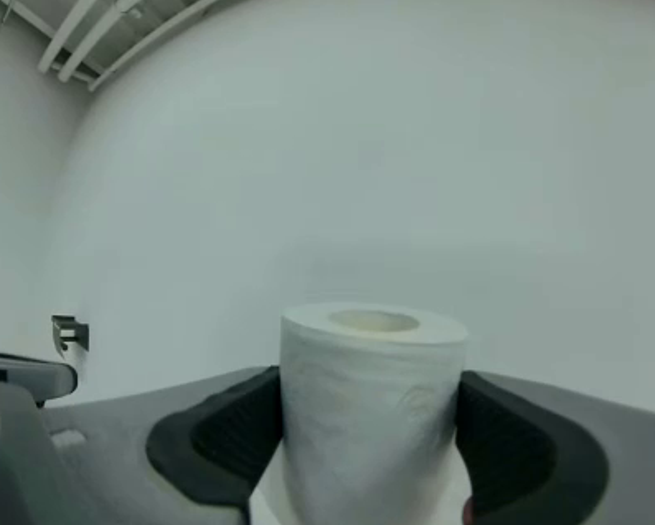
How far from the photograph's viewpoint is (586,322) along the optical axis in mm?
249

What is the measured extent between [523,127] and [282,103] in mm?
516

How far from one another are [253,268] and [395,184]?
11.86 inches

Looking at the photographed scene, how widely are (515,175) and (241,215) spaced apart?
0.516 m

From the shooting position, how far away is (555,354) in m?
0.263

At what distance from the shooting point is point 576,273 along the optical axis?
0.872ft

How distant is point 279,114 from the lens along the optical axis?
1.717 ft

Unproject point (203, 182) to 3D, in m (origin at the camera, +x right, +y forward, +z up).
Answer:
(-0.306, 0.572, 0.192)

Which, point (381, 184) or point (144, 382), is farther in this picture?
point (144, 382)

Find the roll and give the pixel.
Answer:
(372,365)

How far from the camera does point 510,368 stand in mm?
286

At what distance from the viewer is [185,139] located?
0.646 meters

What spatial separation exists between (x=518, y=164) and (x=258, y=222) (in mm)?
486

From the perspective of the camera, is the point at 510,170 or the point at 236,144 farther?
the point at 236,144

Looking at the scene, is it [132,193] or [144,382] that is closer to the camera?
[144,382]

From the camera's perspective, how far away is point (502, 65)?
351 millimetres

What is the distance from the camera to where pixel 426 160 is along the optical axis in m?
0.382

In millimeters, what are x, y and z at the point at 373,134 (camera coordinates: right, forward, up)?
(83, 427, 240)
